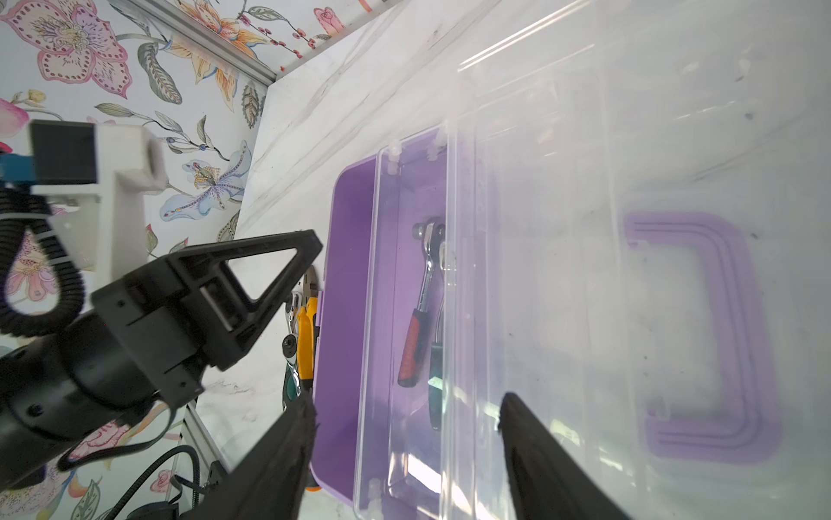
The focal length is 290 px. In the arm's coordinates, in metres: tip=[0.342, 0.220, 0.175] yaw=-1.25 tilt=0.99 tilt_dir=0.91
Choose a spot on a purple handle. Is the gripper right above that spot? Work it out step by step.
Purple handle: pixel (737, 437)
Spot straight below the gripper: (542, 373)
Offset right in the image ≈ 0.091 m
Offset up in the image ≈ -0.024 m
Image right, in the arm's axes = (cos(yaw), sin(yaw)) = (cos(-1.25), sin(-1.25)) = (0.315, -0.949)
Image up, in the arm's axes = (-sin(yaw), cos(yaw)) = (0.949, 0.315)
Move = offset right × image right + offset up × image up = 0.091 × (0.315, -0.949) + (-0.024) × (0.949, 0.315) = (0.006, -0.094) m
Target = tip + move = (0.342, 0.220) + (0.006, -0.094) = (0.348, 0.126) m
Distance to move = √(0.006² + (-0.094)²) = 0.094 m
Lined up (within 0.02 m)? 0.094 ≥ 0.02, so no
